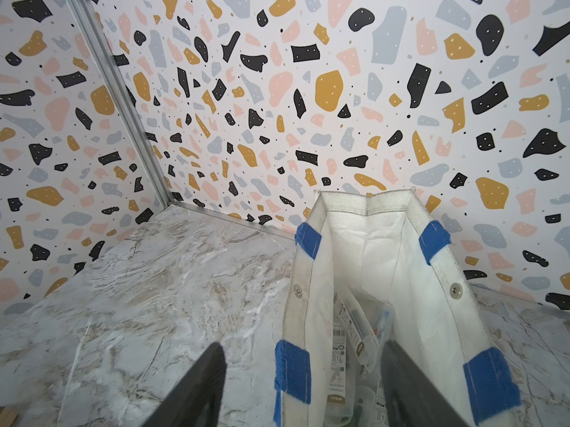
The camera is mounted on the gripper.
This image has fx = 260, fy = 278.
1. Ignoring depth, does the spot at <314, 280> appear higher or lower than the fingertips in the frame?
higher
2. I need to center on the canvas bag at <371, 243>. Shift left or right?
right
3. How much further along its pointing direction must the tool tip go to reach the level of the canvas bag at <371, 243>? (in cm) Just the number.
26.7
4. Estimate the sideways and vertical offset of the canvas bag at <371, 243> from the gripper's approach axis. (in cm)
right 10.0 and down 13.1
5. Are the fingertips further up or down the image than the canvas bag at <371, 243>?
down
